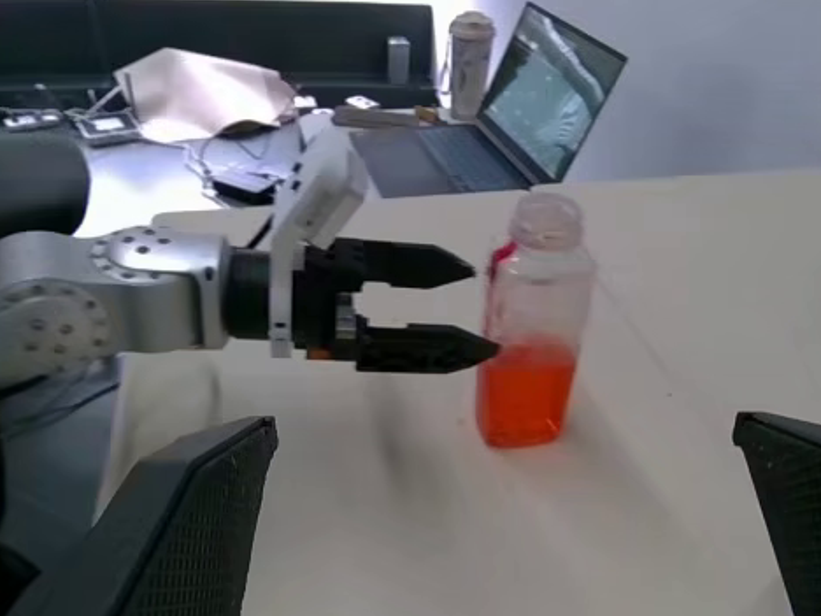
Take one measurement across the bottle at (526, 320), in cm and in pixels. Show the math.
True span ~ 5.7 cm
Opposite edges: (484, 316), (583, 327)
Apparent span = sqrt((583 - 484)**2 + (327 - 316)**2) = 100 px
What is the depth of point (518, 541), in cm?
38.5
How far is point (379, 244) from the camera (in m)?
0.403
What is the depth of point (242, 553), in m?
0.088
